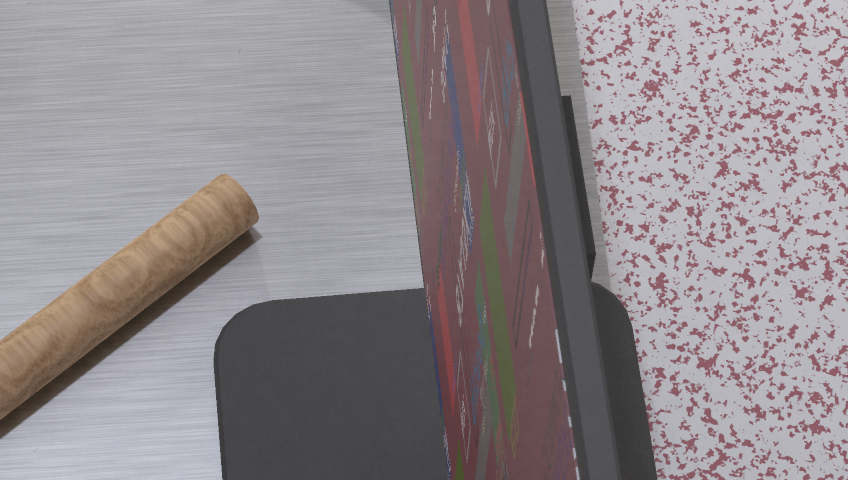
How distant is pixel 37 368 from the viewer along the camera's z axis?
1029 mm

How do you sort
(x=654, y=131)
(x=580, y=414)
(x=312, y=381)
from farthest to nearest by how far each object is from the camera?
(x=654, y=131)
(x=312, y=381)
(x=580, y=414)

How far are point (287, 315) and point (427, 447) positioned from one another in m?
0.081

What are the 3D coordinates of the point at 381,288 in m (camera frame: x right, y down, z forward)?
(-0.017, 0.020, 1.074)

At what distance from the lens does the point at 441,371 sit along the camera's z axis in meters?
0.922

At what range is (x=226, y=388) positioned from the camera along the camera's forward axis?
3.409ft

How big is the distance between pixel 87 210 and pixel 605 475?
555 mm

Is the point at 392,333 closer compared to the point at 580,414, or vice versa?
the point at 580,414

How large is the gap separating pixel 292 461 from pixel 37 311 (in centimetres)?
12.7

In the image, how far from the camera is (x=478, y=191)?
74.2 cm

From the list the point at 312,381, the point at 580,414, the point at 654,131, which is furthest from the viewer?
the point at 654,131

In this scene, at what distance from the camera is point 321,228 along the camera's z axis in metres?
1.087

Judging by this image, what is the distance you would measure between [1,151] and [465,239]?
36.4 centimetres

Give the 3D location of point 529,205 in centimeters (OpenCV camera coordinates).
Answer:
(2.5, -0.8, 62.4)

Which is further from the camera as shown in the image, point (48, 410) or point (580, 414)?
point (48, 410)

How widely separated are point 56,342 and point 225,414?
2.85 inches

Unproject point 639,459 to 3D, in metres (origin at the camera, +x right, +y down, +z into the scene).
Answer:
(0.085, 0.086, 1.029)

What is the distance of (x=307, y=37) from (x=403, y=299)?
5.51 inches

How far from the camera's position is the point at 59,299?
41.01 inches

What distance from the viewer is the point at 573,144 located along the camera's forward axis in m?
0.783

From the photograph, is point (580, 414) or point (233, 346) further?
point (233, 346)

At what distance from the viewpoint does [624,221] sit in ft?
3.591

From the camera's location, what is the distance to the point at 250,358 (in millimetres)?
1046
